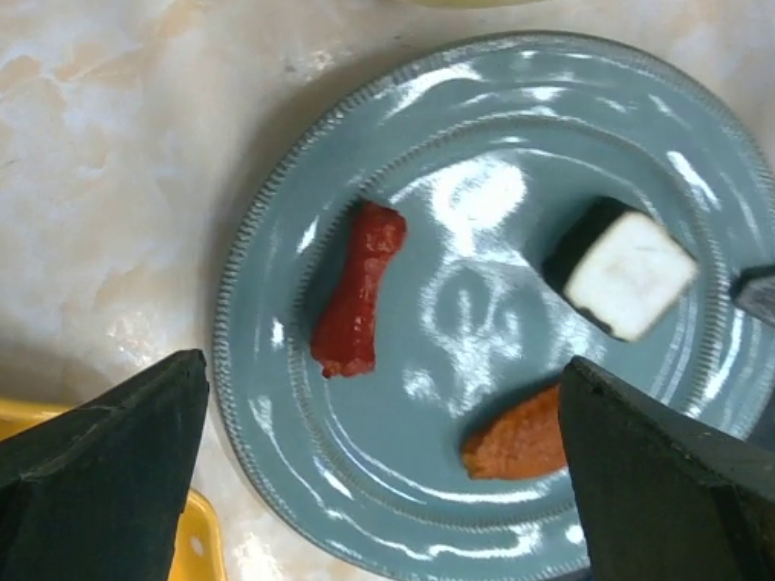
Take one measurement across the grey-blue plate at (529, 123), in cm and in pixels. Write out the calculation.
True size ≈ 24.8 cm
Opposite edges: (265, 497), (729, 113)
Size in pixels = sqrt((729 - 265)^2 + (497 - 113)^2) = 602 px
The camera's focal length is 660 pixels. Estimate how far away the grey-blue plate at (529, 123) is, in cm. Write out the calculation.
Distance from the camera = focal length * true size / size in pixels = 660 * 24.8 / 602 = 27.2 cm
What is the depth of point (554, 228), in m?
0.274
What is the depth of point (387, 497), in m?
0.270
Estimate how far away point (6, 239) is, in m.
0.200
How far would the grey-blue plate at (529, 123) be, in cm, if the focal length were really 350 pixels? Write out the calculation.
Distance from the camera = focal length * true size / size in pixels = 350 * 24.8 / 602 = 14.4 cm
